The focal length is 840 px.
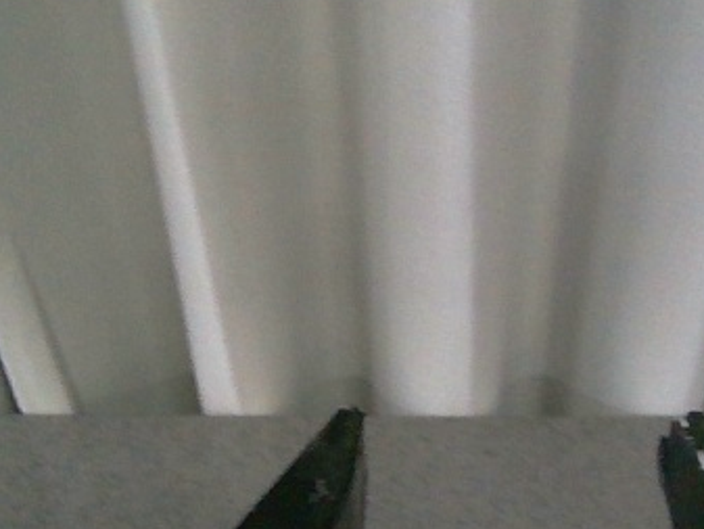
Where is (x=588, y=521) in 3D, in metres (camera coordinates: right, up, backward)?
(0.131, -0.142, -0.452)

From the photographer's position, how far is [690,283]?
1.480ft

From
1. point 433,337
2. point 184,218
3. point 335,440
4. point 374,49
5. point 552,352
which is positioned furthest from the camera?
point 552,352

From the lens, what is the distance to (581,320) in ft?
1.733

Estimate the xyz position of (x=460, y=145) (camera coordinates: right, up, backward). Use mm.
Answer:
(54, 59, -409)

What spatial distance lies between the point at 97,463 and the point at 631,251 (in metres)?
0.341

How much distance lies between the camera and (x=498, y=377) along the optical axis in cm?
54.2

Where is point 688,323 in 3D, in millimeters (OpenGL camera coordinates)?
(195, -34, -466)

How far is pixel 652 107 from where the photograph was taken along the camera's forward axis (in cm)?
42.3

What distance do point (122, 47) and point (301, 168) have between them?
0.408 ft

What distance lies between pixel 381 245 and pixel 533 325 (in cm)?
12.8

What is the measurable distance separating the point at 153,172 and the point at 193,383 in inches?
6.56

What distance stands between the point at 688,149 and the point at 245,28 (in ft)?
0.771

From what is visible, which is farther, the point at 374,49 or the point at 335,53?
the point at 335,53

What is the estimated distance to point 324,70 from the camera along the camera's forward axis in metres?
0.468

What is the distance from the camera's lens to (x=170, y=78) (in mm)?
402

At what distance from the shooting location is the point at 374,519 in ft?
1.526

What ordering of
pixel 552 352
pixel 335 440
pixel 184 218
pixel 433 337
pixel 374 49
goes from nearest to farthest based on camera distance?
pixel 335 440 → pixel 374 49 → pixel 184 218 → pixel 433 337 → pixel 552 352

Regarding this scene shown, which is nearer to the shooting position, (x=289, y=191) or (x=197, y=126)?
(x=197, y=126)

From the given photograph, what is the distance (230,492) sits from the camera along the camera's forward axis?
1.604 feet

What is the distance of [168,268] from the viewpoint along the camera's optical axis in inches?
20.98

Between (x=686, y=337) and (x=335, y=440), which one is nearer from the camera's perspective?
(x=335, y=440)

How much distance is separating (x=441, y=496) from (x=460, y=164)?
0.193 metres
